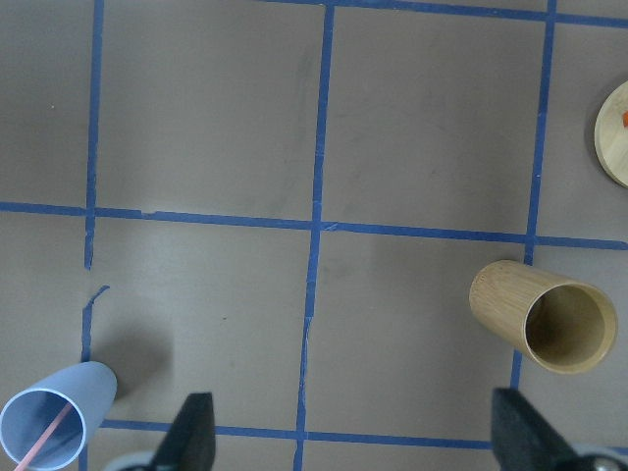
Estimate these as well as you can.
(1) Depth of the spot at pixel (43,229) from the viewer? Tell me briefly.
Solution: Estimated at 498 millimeters.
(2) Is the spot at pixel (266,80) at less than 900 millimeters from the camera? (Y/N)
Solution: Y.
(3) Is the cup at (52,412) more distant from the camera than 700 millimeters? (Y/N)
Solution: N.
